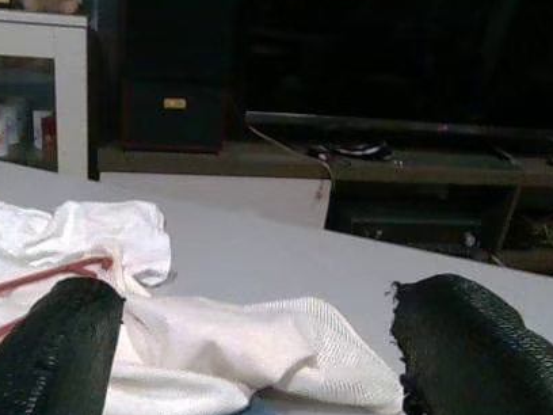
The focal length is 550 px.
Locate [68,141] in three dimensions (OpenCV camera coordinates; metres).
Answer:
(-0.480, -0.152, 1.228)

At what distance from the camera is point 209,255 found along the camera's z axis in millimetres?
552

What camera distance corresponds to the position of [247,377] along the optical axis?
31.7 cm

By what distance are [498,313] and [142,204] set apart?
0.556m

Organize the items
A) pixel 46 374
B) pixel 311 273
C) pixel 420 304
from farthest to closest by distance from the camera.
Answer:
pixel 311 273 → pixel 420 304 → pixel 46 374

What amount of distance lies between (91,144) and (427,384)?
1.270 meters

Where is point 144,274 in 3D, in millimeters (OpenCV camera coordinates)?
(-118, 60, 474)

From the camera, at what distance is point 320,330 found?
0.392m

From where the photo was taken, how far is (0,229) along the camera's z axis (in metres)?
0.460

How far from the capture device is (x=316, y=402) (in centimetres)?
34.7

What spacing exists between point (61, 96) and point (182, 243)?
2.542 feet

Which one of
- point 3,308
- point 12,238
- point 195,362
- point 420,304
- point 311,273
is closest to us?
point 420,304

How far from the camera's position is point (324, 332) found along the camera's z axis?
39.0 centimetres

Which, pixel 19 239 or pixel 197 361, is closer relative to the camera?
pixel 197 361

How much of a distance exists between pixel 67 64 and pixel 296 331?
1.011 metres

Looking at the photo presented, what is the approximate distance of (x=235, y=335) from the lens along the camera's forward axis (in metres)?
0.329

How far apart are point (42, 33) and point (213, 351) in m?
1.036

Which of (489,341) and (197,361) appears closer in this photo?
(489,341)

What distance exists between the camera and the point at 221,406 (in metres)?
0.292

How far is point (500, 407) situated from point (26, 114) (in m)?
1.388

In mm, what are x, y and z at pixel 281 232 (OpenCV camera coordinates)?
(5, 30, 639)

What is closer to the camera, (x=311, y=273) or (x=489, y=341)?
(x=489, y=341)

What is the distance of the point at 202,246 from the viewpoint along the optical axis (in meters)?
0.577
